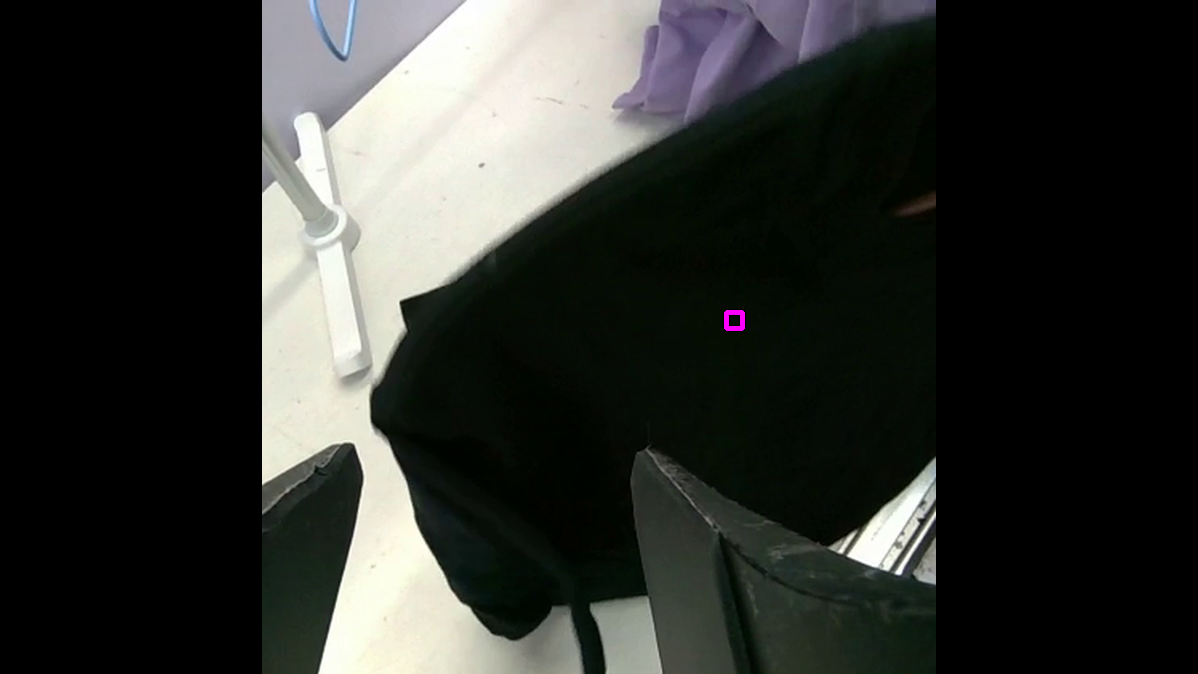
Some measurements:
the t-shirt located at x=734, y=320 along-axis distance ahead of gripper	8.5 cm
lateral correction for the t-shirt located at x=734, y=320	right
